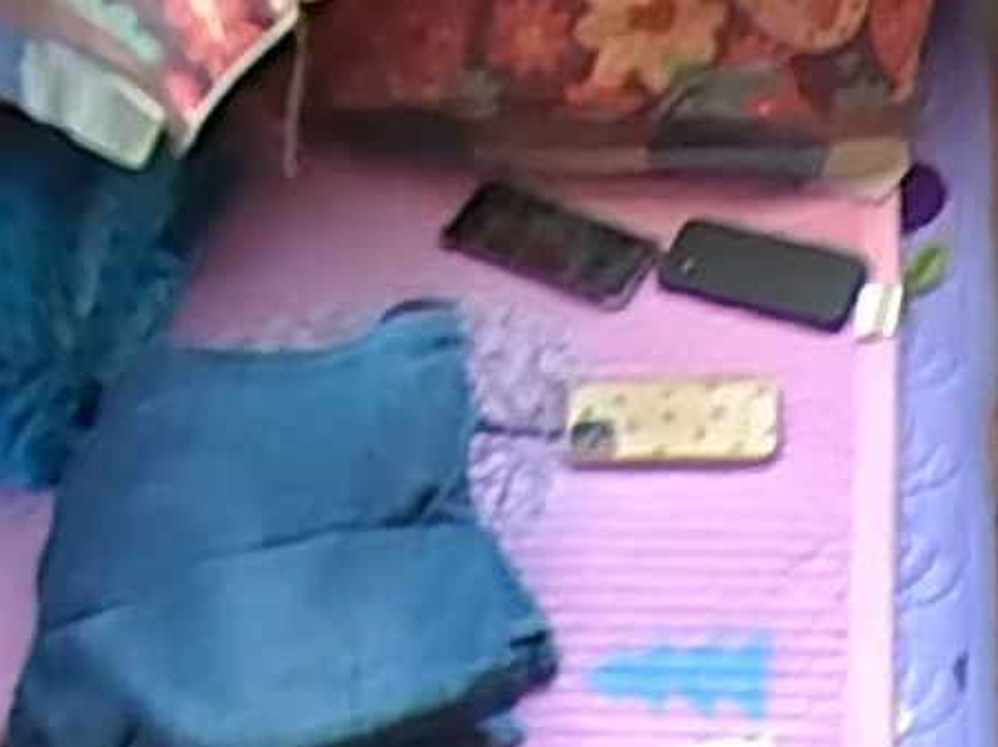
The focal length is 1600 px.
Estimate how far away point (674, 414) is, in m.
1.083
